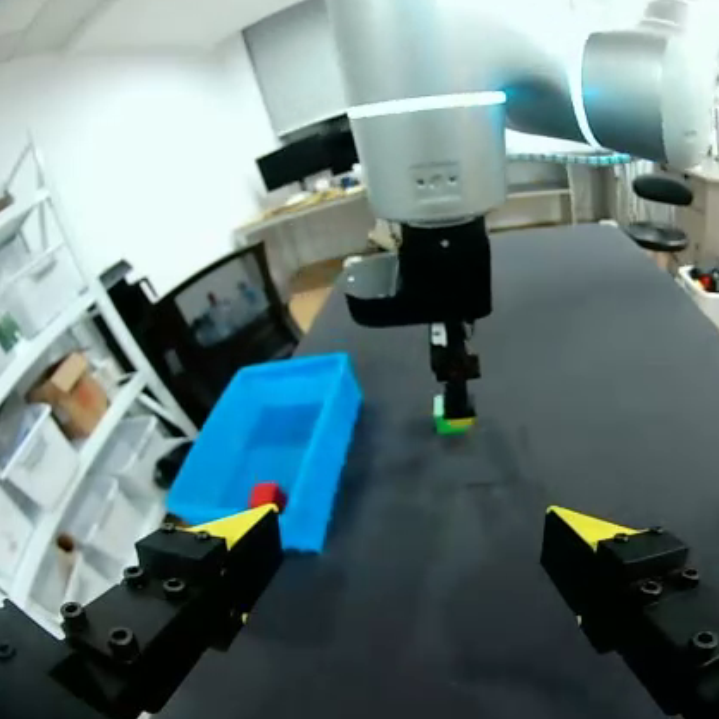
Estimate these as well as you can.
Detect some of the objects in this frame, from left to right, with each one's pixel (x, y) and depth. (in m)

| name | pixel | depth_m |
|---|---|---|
| clear plastic bin | [133, 451] | 1.202 |
| black office chair | [227, 317] | 1.117 |
| red cube | [267, 492] | 0.337 |
| blue plastic bin | [289, 424] | 0.459 |
| black computer monitor | [298, 160] | 2.484 |
| black office chair | [664, 190] | 1.213 |

